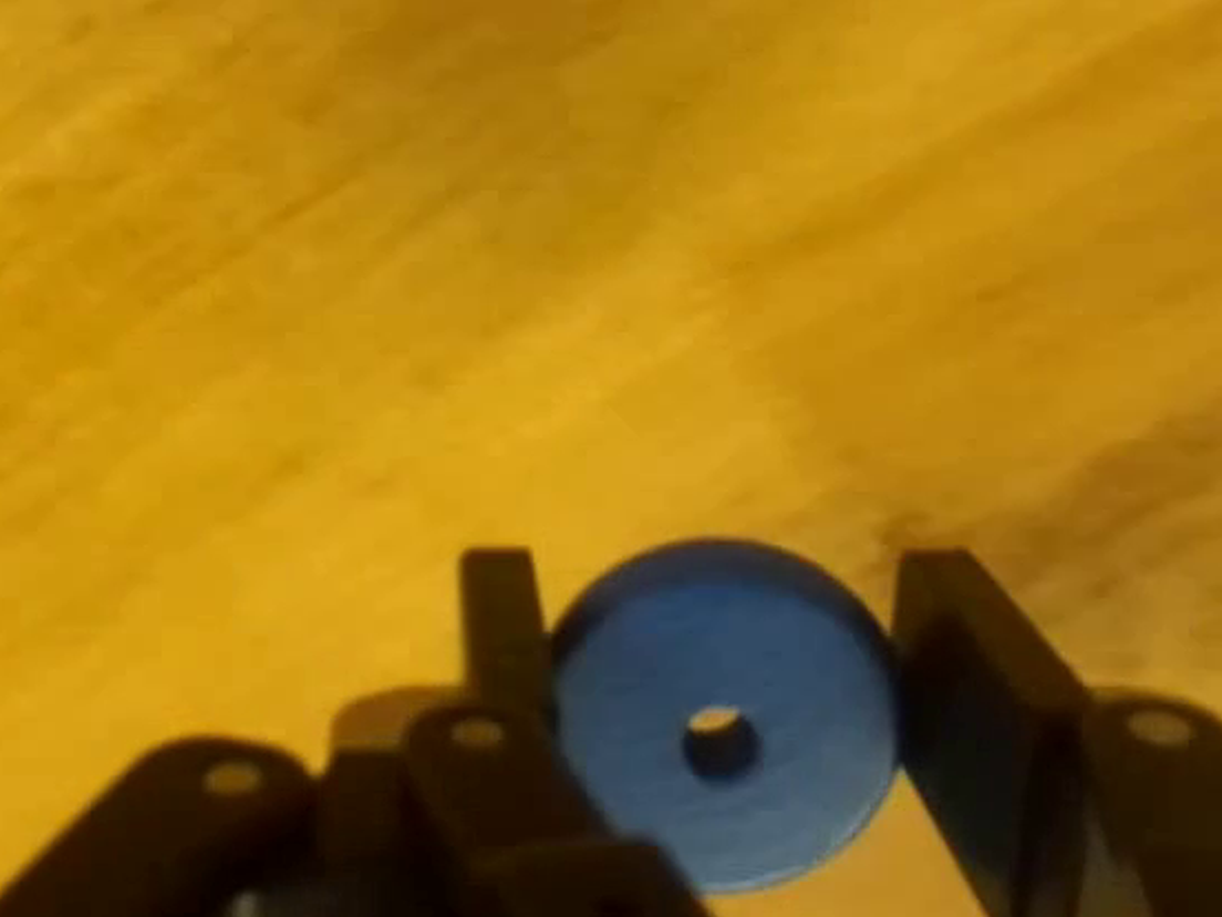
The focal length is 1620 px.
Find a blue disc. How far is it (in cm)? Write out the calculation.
Position in the image: (725, 692)
Opposite edges: (718, 542), (734, 889)
Apparent size = sqrt((734 - 718)^2 + (889 - 542)^2) = 347 px
Real size ≈ 3.5 cm
Distance from the camera = focal length * real size / apparent size = 1620 * 3.5 / 347 = 16.3 cm
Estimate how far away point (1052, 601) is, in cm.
23.2
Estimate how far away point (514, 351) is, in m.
0.229
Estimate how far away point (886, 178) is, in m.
0.213
